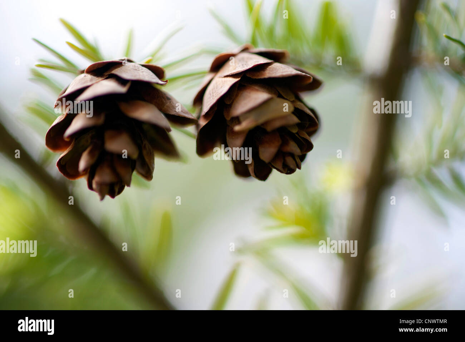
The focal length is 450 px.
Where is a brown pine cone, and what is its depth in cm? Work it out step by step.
Pixel: (114, 124)
Edges: (67, 177), (164, 71)
Size in the image = √((164 - 67)² + (177 - 71)²) = 144 px
Real size ≈ 1.7 cm
Depth = focal length × real size / size in the image = 450 × 1.7 / 144 = 5.3 cm
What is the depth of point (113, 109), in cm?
5.3
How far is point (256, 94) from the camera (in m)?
0.053
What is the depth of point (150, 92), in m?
0.055
